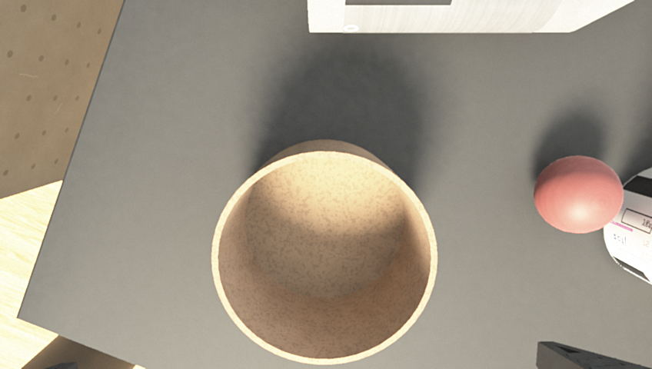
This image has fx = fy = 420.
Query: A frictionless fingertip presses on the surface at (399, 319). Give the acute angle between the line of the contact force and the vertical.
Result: Around 90 degrees.
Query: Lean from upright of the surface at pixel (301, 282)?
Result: Around 90 degrees.
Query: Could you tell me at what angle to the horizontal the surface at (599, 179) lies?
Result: Around 35 degrees.
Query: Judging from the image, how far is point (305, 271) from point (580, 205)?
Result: Around 15 centimetres.
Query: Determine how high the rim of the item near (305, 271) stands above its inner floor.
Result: Around 6 centimetres.
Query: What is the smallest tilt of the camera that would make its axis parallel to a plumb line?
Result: Around 11 degrees.
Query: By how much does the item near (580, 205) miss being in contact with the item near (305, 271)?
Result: Around 6 centimetres.
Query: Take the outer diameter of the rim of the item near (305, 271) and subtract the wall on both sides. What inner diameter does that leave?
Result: Around 9 centimetres.
